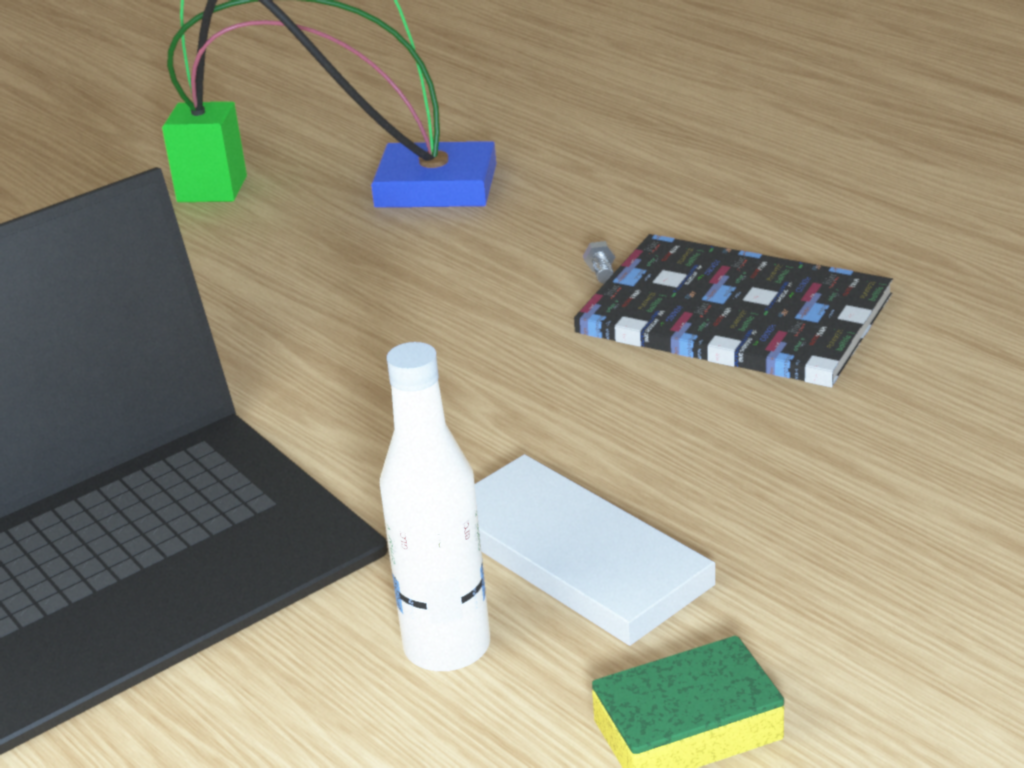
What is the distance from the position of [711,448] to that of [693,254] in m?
0.28

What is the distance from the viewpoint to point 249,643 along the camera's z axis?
47.54 inches

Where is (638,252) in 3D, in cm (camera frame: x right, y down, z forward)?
(11.5, -12.0, 159.3)

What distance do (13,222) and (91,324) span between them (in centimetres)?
10.0

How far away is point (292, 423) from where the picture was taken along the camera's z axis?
1.43 meters

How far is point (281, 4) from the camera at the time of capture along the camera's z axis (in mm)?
2225

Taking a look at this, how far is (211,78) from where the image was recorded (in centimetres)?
204.1

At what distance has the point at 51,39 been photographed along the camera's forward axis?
218.1 cm

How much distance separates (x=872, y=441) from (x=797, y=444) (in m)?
0.06

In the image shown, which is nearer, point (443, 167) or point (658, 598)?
point (658, 598)

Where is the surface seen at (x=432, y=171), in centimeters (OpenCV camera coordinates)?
(-7.9, -21.0, 173.2)

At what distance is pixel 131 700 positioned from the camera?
3.833ft

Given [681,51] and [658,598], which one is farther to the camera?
[681,51]

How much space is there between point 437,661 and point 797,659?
0.24 metres

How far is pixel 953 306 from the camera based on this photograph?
1.51 meters

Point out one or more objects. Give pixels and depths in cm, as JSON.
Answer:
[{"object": "book", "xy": [737, 308], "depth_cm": 150.0}, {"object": "bottle", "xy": [431, 522], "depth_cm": 110.2}]

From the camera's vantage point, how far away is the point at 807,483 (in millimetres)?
1313

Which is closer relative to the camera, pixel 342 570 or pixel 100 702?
pixel 100 702
